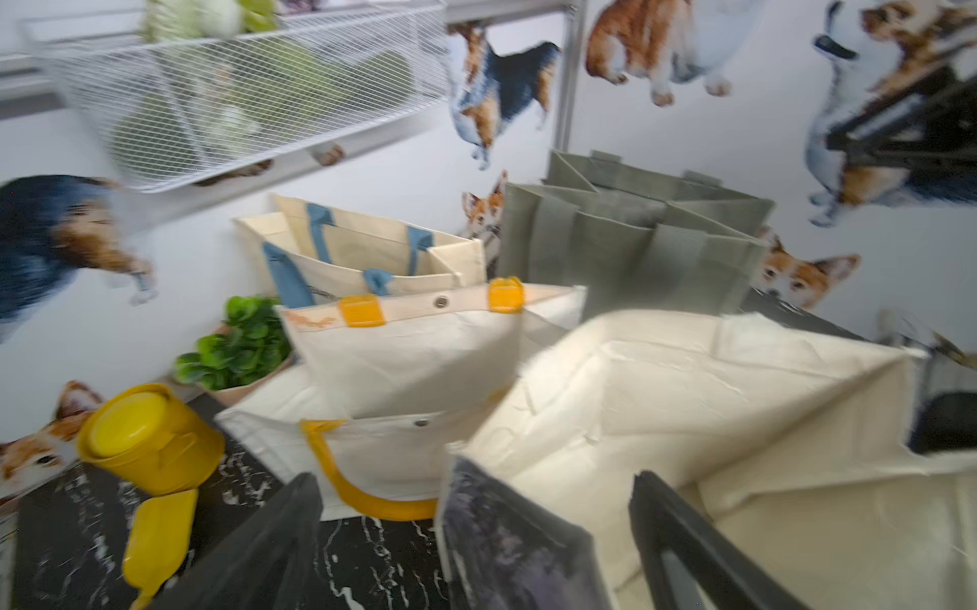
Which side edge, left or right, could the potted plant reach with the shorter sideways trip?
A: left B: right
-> A
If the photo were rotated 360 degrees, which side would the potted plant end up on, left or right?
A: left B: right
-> A
